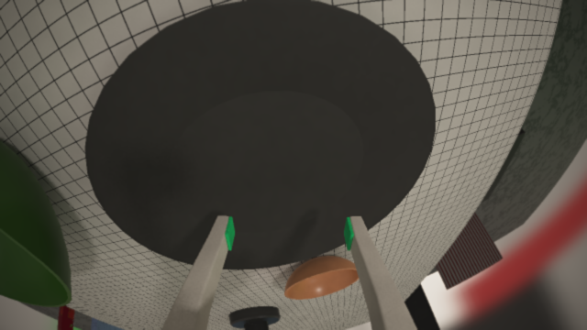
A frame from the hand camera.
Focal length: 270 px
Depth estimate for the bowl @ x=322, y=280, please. 322 millimeters
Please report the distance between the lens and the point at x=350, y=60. 116 millimeters
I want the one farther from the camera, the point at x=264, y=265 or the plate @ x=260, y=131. the point at x=264, y=265
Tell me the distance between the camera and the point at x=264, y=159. 161 millimeters
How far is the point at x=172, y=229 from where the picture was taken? 181 millimeters
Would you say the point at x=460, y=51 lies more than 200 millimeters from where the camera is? no
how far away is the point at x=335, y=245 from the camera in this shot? 241 millimeters
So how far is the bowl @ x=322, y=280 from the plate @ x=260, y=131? 251 millimeters
